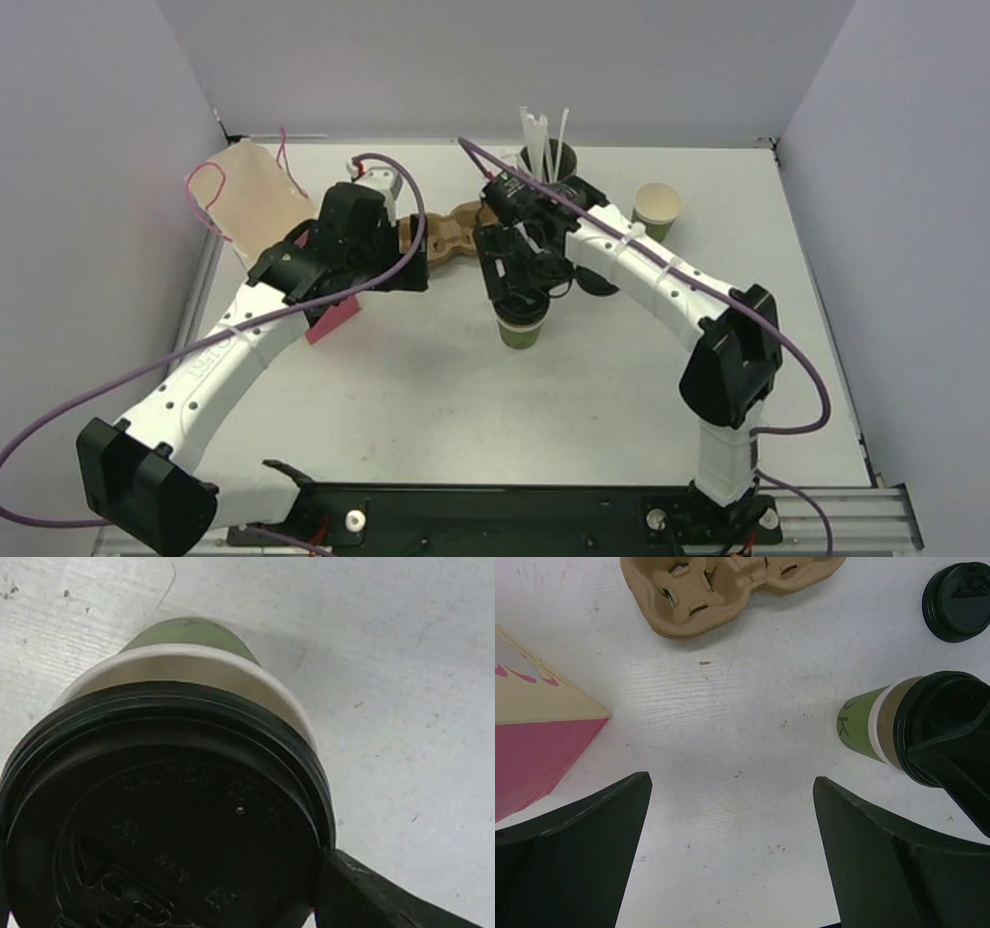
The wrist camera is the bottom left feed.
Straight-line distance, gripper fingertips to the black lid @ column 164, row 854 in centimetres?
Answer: 1.1 centimeters
